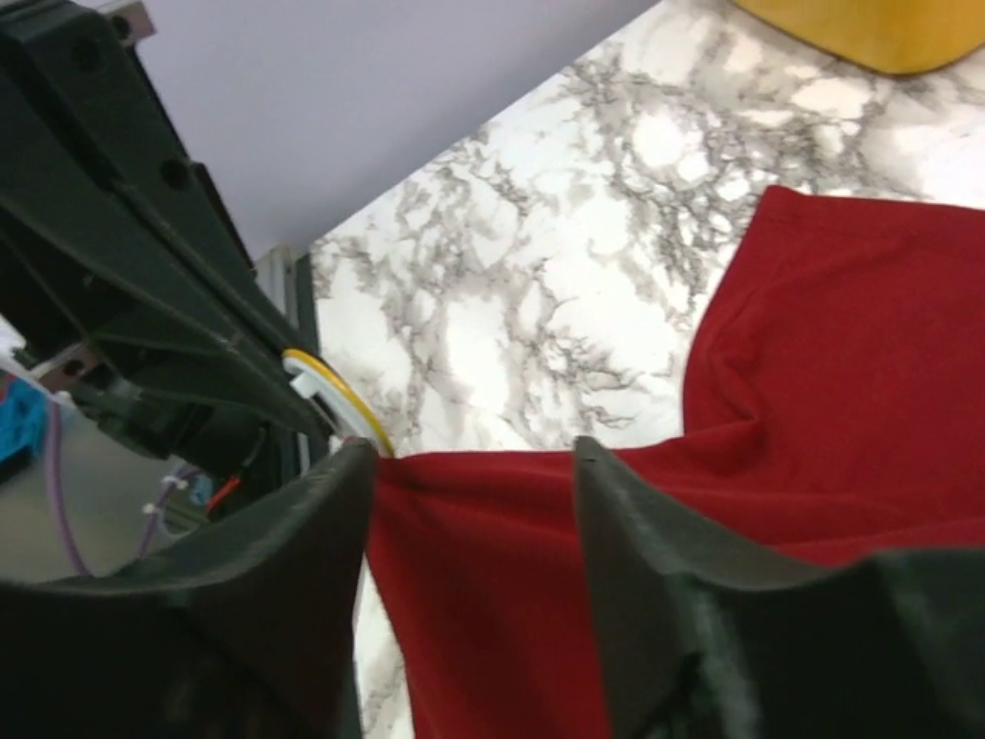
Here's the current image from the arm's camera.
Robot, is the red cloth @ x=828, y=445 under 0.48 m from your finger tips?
yes
